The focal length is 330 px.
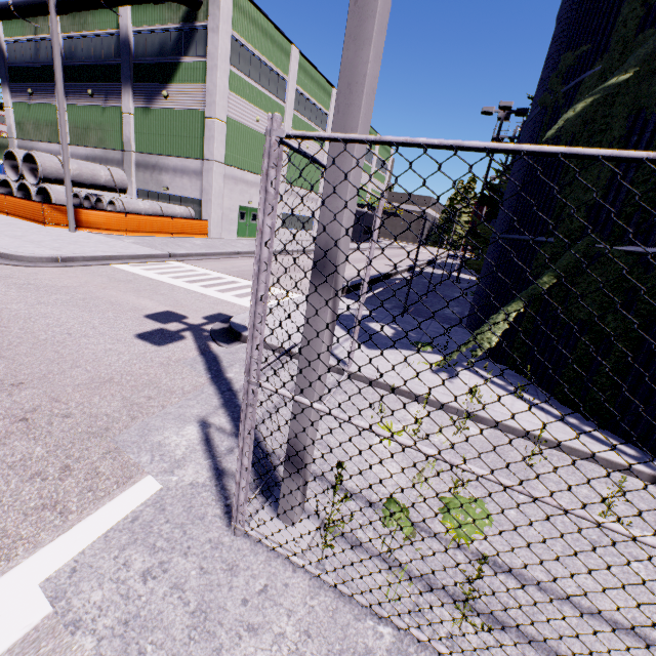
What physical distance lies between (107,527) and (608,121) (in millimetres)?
8958

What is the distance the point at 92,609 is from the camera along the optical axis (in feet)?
7.33

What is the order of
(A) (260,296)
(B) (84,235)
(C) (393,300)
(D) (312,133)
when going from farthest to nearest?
(B) (84,235) > (C) (393,300) > (A) (260,296) > (D) (312,133)

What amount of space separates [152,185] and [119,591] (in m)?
28.6

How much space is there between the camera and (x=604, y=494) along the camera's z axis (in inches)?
160

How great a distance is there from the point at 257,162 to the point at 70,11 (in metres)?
15.6

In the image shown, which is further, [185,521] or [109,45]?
[109,45]

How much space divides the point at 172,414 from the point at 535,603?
4.04m

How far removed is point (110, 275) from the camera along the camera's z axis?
1051cm

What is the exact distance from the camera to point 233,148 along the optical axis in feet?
76.5

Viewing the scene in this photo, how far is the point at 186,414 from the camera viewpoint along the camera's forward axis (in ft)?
14.1

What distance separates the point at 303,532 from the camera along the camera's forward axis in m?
2.84

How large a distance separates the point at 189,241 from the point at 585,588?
2246 centimetres

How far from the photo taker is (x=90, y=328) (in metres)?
6.53

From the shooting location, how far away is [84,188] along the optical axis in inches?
883

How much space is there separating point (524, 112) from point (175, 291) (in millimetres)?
20478

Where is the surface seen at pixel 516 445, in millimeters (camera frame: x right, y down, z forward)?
(2735, 1707, 4770)

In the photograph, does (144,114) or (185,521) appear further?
(144,114)

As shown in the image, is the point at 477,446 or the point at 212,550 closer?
the point at 212,550

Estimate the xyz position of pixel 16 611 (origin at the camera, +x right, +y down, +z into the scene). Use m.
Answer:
(-2.08, 1.90, 2.20)

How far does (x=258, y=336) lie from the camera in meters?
2.25

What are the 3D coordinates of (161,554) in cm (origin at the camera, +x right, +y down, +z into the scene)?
(-131, 178, 258)

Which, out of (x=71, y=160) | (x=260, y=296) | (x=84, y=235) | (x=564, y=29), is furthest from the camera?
(x=71, y=160)
